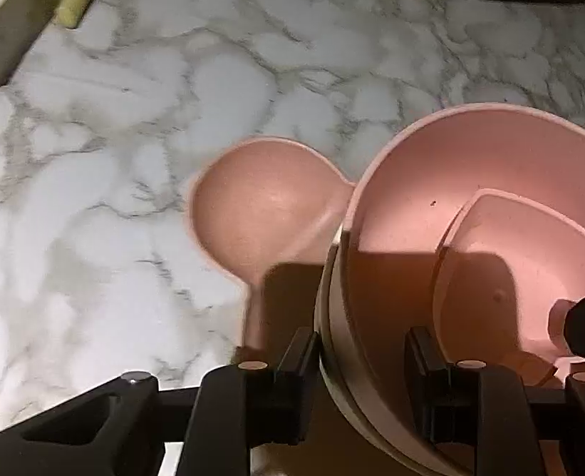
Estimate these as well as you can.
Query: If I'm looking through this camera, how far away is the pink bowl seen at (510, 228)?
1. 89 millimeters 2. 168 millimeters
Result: 2
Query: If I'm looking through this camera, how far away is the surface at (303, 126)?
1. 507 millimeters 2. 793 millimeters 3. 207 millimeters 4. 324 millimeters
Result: 4
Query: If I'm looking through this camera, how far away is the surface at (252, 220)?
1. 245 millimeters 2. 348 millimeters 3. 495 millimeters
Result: 1
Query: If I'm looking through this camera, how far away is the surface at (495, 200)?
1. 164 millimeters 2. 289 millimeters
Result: 1
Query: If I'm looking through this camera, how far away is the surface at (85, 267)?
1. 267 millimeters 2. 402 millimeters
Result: 1
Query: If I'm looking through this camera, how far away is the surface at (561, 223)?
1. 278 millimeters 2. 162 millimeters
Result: 2
